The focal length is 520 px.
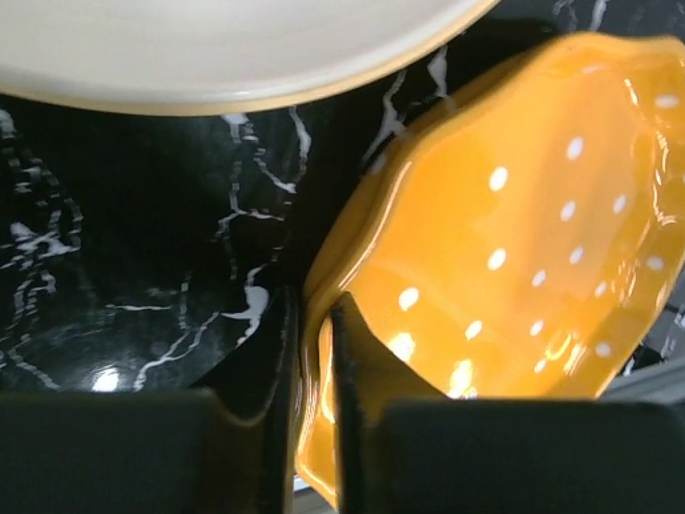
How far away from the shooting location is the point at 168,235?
0.407 ft

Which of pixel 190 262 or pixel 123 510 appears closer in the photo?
pixel 123 510

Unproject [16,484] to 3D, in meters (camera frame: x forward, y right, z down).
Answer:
(0.030, -0.019, 0.014)

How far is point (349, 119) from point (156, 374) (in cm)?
8.7

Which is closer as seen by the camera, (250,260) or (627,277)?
(250,260)

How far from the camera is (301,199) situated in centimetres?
14.0

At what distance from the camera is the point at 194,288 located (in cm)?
13.5

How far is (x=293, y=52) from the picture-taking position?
90mm

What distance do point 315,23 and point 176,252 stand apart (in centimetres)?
6.5

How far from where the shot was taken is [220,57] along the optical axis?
83mm

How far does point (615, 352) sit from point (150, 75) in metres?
0.240

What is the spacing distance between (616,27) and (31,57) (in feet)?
0.597

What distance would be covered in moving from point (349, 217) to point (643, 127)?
0.130m

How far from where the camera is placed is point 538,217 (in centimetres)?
18.9

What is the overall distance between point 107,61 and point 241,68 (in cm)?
2.1

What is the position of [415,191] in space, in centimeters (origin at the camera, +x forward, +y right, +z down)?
(15.1, 2.1, -1.9)

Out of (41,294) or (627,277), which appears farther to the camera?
(627,277)

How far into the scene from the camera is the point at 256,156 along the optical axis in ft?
0.415

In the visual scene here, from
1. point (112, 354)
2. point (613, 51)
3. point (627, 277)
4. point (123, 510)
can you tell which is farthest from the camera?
point (627, 277)

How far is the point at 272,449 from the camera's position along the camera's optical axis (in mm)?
73

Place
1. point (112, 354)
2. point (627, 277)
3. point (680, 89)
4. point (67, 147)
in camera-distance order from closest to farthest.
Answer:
point (67, 147) → point (112, 354) → point (680, 89) → point (627, 277)

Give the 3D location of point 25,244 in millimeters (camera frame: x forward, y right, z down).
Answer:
(107, -67, -3)

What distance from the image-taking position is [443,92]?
14.9 centimetres
